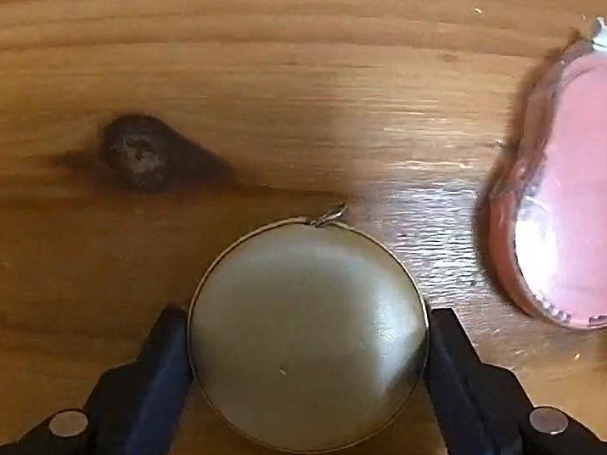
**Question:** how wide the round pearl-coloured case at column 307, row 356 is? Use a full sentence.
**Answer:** Edge to edge, the round pearl-coloured case at column 307, row 356 spans 2.0 in.

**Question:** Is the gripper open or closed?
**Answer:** It's partly open, with its fingers on either side of a round object.

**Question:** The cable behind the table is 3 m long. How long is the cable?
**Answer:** 3 m

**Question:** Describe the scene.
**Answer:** Two dark gripper fingers are on either side of a round, pearly object with a thin gold-coloured rim and a small clasp at the top. A pink object with a clear, shiny cover lies at the right edge. The surface is varnished wood with visible grain and a dark knot.

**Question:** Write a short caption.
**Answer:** Dark gripper fingers hold a round, pearly object with a gold-coloured rim over a wooden surface.

